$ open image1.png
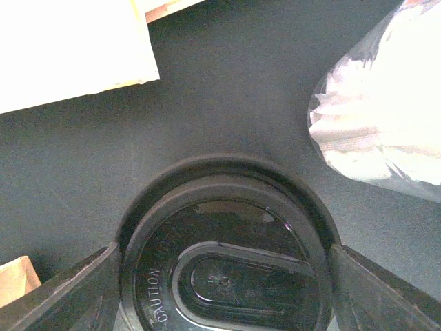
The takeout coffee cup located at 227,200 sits 88 millimeters from the camera.
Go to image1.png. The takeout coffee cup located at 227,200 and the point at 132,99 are 120 millimeters apart.
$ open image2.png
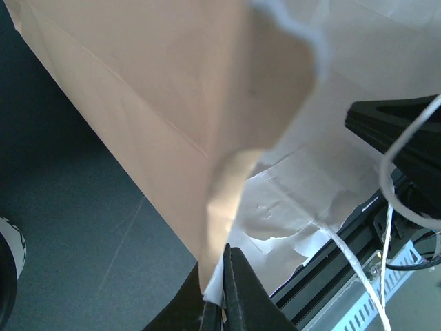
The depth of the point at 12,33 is 224 millimeters.
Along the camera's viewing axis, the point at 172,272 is 259 millimeters out.
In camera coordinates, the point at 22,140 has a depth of 219 millimeters.
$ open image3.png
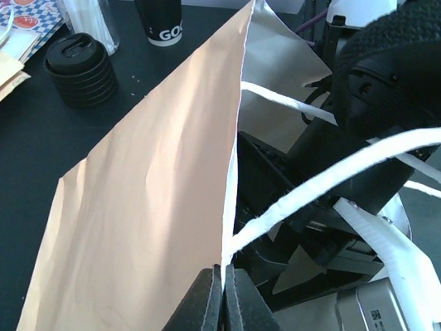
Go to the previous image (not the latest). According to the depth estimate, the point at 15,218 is 211 millimeters from the camera.
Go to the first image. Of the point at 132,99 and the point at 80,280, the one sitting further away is the point at 132,99.
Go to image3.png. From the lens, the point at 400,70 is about 122 millimeters away.
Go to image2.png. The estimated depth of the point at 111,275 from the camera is 236 millimeters.
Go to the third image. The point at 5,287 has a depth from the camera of 347 millimeters.
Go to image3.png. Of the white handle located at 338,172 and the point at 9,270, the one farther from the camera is the point at 9,270.
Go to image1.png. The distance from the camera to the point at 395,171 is 106 millimeters.
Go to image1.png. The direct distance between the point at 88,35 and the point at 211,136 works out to 89 millimeters.
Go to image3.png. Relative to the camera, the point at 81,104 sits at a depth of 489 millimeters.
